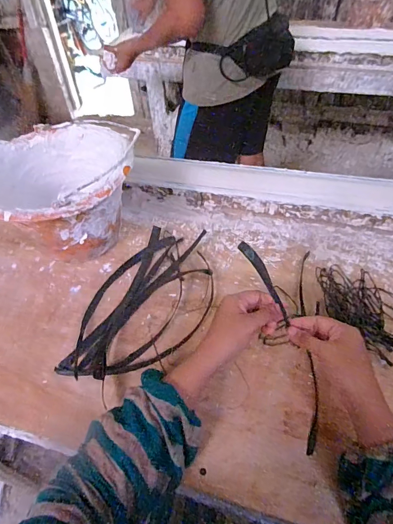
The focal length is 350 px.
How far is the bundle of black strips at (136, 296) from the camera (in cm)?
55.5
